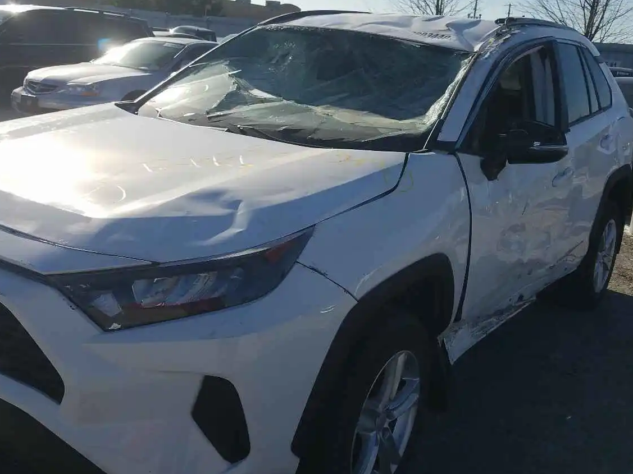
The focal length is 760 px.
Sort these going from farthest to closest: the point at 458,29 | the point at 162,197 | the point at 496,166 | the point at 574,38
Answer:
the point at 574,38 > the point at 458,29 > the point at 496,166 > the point at 162,197

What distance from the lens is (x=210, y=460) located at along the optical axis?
210 cm

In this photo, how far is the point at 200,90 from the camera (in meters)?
3.86

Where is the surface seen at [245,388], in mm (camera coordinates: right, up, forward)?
(-194, -417, 2107)

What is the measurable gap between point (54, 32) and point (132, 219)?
43.2 ft

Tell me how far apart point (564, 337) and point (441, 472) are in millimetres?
1993

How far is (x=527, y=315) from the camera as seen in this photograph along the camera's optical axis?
5267 millimetres

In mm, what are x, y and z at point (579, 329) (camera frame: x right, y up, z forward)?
(1777, -626, 5083)

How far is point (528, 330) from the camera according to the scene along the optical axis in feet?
16.4

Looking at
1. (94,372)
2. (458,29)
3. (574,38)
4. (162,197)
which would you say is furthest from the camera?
(574,38)

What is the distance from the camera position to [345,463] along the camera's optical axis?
8.10 ft

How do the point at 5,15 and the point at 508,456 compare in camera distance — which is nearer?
the point at 508,456

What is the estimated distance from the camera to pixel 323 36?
154 inches

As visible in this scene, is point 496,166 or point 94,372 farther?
point 496,166

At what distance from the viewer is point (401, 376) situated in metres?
2.83

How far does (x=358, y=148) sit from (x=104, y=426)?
58.6 inches

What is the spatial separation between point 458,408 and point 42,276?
2.41 meters

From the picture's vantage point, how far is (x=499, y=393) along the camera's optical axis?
4042 mm

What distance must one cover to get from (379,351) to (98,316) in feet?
3.10

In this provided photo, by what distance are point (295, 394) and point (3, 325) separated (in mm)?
836

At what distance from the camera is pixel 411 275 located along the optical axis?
2.66m

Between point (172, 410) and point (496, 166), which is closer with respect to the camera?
point (172, 410)

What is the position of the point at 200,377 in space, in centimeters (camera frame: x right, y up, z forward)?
(-31, -38, 205)
